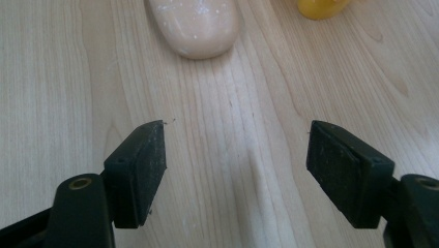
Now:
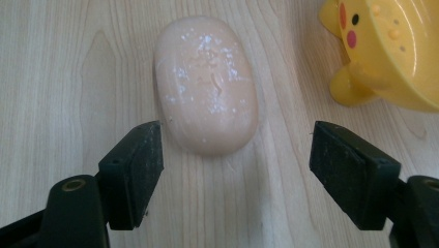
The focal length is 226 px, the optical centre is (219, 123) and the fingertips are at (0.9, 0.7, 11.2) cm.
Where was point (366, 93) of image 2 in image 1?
[328, 4]
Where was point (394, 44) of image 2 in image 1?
out of view
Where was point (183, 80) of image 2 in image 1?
out of view
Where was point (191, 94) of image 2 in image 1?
[180, 1]
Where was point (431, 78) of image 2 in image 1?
out of view
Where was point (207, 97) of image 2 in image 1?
[193, 2]
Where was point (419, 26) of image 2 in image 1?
out of view
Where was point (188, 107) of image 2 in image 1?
[179, 11]
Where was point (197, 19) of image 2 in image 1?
out of view
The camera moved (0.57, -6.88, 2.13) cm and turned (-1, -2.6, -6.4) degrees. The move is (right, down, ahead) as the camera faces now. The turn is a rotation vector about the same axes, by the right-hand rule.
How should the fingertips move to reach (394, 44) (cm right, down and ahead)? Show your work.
In image 1: out of view, so can't triangulate
Depth by eye ≈ 14.9 cm
Right of the camera ≈ 11.7 cm
Down from the camera ≈ -5.3 cm
Offset = (right, down, depth) - fingertips = (11.7, -5.3, 14.9) - (0.9, 0.7, 11.2) = (10.8, -6.0, 3.7) cm
Between the fingers? no
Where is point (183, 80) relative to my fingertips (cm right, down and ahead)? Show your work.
In image 1: out of view, so can't triangulate
Depth by eye ≈ 12.7 cm
Right of the camera = (x - centre x) × depth / focal length = (183 - 219) × 12.7 / 226 = -2.0 cm
Down from the camera = (y - centre y) × depth / focal length = (80 - 123) × 12.7 / 226 = -2.4 cm
Offset = (right, down, depth) - fingertips = (-2.0, -2.4, 12.7) - (0.9, 0.7, 11.2) = (-2.9, -3.1, 1.5) cm
Between the fingers? no
